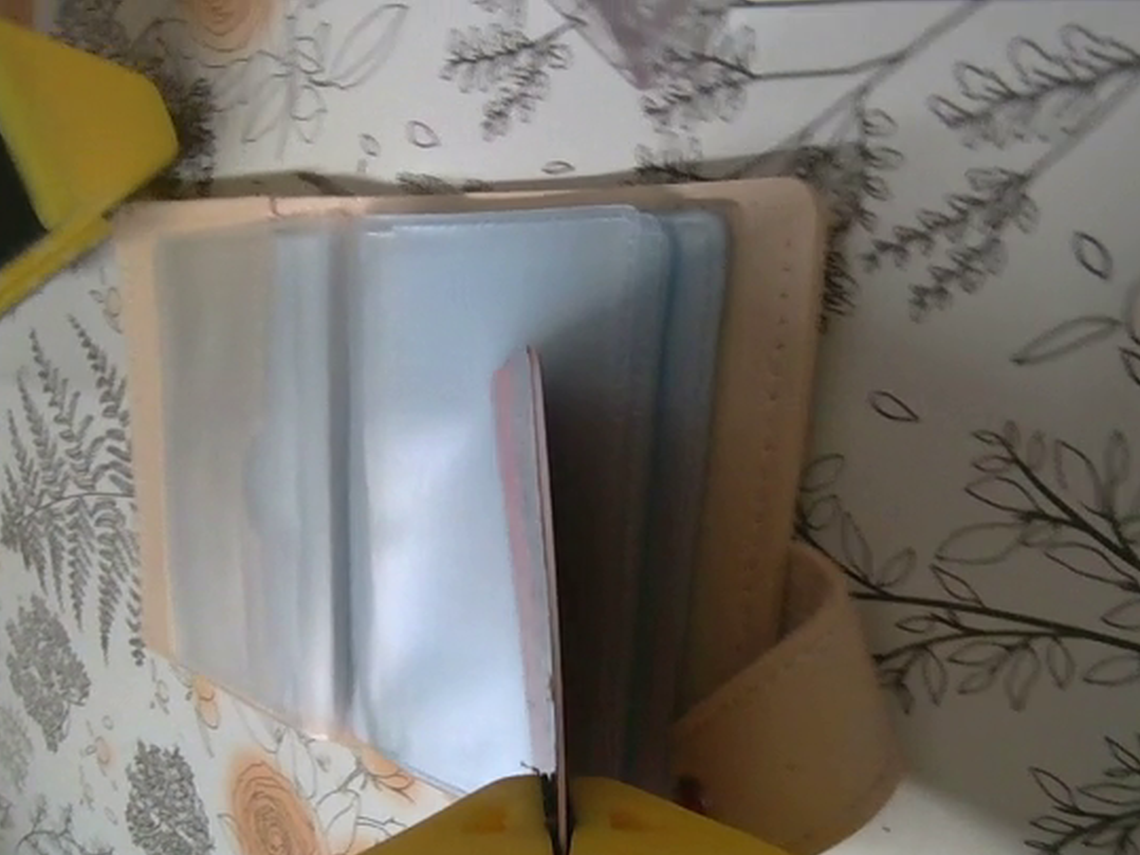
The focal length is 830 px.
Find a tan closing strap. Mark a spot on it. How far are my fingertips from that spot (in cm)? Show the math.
Where the fingertips would meet: pixel (560, 820), depth ≈ 9.3 cm
Tan closing strap: pixel (789, 754), depth ≈ 9.6 cm
Forward = object depth - fingertip depth = 9.6 - 9.3 = 0.3 cm
Right of the fingertips ≈ 2.7 cm
Down from the fingertips ≈ -0.6 cm
Distance = √(forward² + right² + down²) = √(0.3² + 2.7² + (-0.6)²) = 2.8 cm
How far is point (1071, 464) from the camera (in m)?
0.084
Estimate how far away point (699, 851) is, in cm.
7.2
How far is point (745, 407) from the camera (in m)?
0.102
